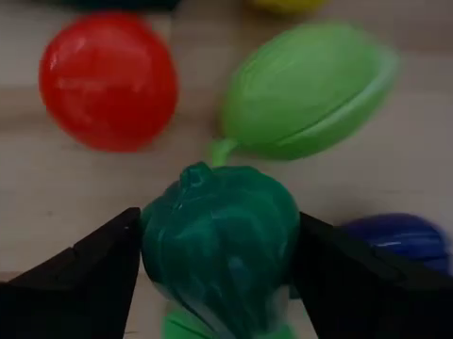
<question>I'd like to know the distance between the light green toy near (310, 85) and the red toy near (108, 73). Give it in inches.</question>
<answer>It comes to 3 inches.</answer>
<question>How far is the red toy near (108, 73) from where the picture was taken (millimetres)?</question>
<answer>It's about 105 millimetres away.</answer>
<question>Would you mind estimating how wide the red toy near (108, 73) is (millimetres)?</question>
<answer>I'd say 49 millimetres.</answer>
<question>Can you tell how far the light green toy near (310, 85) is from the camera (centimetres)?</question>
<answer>It's 11 centimetres away.</answer>
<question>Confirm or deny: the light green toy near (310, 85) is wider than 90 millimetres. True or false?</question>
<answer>false</answer>
